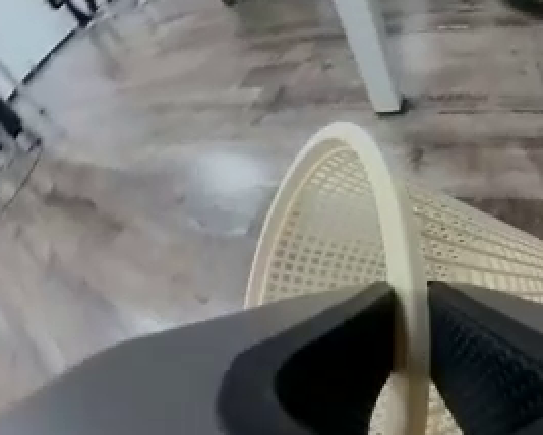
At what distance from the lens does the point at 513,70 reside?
1.389ft

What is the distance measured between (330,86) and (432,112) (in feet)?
0.895

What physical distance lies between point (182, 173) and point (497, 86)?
751 millimetres

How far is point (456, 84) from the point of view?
0.488m

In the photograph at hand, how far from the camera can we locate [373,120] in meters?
0.561

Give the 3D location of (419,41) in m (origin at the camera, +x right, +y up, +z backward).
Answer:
(0.335, 0.427, -0.596)

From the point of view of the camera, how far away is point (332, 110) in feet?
2.077

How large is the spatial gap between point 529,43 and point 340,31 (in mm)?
541

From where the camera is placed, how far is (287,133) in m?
0.670

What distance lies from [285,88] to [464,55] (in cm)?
45.8

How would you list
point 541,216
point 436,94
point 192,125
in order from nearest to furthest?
point 541,216
point 436,94
point 192,125

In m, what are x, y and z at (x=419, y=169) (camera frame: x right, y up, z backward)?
(0.239, 0.073, -0.461)

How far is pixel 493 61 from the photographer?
458 millimetres

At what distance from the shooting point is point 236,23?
3.846ft

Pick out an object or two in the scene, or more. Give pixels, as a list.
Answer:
- basket (458, 275)

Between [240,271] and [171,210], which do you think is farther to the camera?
[171,210]

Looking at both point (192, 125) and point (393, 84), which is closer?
point (393, 84)

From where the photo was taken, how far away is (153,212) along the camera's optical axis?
789 millimetres
